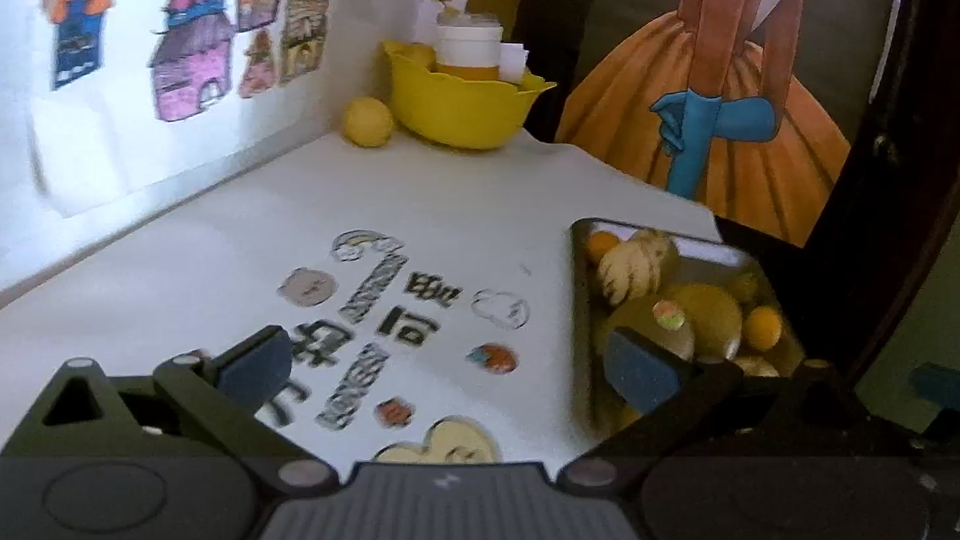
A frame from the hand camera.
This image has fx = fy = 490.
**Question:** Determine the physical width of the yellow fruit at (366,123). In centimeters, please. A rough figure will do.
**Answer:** 6 centimeters

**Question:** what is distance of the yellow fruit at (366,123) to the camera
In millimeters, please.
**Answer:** 527 millimeters

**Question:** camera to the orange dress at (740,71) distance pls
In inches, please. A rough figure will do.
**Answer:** 30 inches

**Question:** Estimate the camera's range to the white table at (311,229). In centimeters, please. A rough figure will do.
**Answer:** 37 centimeters

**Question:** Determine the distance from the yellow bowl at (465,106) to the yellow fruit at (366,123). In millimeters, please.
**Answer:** 112 millimeters

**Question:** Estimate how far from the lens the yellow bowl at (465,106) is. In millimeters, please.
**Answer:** 542 millimeters

